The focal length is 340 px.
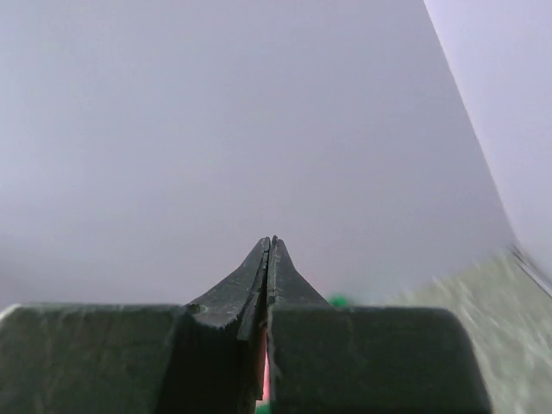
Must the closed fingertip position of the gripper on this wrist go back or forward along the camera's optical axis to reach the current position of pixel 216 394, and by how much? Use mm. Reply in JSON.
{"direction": "back", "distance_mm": 98}

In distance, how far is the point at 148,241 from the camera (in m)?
0.842

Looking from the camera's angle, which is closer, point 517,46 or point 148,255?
point 517,46

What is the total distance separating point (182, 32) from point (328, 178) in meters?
0.409

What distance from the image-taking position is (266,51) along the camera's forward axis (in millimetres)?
642

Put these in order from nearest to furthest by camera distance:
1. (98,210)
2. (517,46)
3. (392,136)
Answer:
1. (517,46)
2. (392,136)
3. (98,210)

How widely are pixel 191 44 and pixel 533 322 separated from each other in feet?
2.669

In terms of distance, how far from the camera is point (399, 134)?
2.281 feet

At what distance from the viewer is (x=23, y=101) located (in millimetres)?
707

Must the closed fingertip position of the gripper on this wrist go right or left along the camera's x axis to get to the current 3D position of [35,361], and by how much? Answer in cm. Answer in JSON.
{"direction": "left", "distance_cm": 1.7}

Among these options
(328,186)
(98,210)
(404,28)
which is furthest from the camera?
(98,210)

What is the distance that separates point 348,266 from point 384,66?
1.510ft

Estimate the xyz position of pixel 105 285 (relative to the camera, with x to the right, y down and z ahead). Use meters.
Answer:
(-0.479, 0.218, 0.909)

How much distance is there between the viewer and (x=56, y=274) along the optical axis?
0.902 m

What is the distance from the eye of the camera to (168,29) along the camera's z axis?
63.5 cm

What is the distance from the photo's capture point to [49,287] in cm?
92.3

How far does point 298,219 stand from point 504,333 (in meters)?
0.457

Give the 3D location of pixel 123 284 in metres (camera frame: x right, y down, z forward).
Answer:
(-0.427, 0.212, 0.903)

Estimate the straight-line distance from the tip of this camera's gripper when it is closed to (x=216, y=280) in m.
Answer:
0.772

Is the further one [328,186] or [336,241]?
[336,241]

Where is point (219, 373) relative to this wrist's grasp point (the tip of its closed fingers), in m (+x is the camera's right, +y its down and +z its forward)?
(-0.005, 0.008, -0.097)

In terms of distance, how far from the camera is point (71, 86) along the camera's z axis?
68.9 cm

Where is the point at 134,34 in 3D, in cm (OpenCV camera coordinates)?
(-28.4, -32.7, 64.1)

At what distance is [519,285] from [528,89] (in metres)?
0.421

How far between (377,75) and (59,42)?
2.034ft

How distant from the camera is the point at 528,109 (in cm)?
46.0
